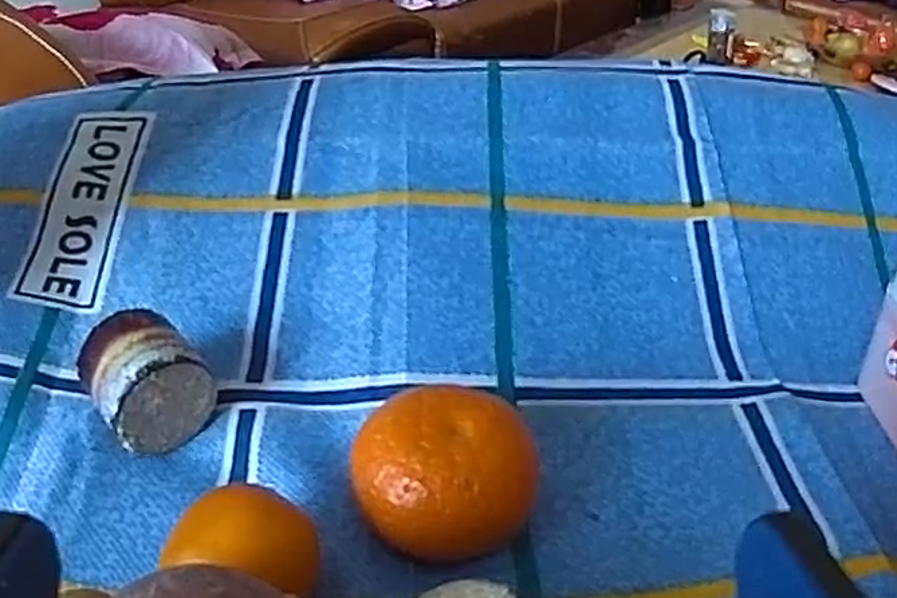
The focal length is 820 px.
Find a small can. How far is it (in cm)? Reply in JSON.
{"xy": [145, 376], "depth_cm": 21.7}
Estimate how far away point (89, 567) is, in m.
0.19
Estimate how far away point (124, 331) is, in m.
0.23
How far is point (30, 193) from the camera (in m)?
0.30
